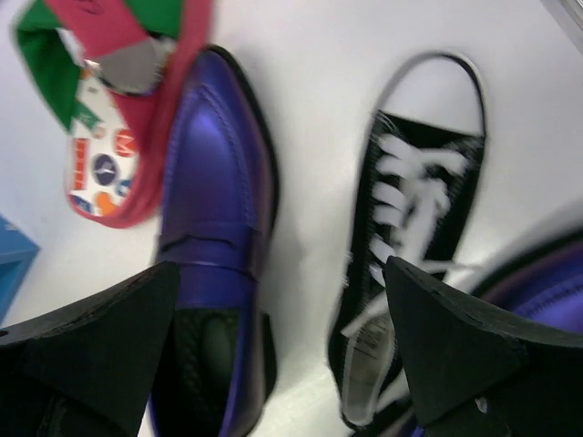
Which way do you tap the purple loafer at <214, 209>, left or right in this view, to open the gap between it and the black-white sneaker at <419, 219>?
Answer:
left
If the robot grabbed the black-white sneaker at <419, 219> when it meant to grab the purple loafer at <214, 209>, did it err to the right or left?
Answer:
right
